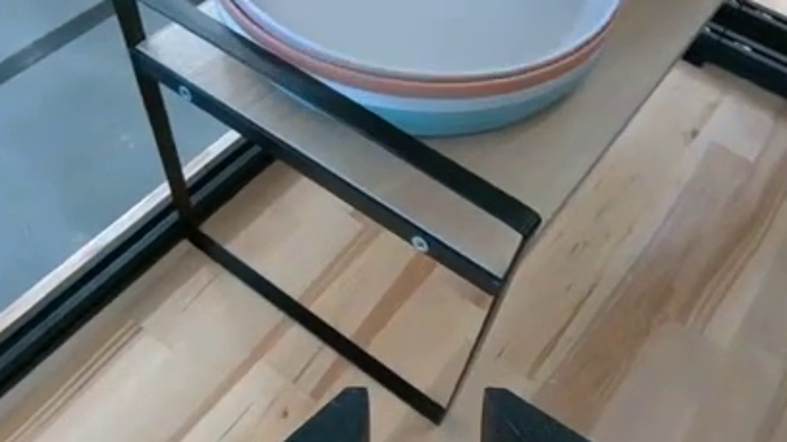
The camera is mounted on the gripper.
To point my fingers straight at the white plate at column 407, row 16, up or down in my image? Answer in JSON.
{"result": "up"}
What distance is the white plate at column 407, row 16 from the camera at? Answer in inches. Answer in JSON.
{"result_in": 11.7}
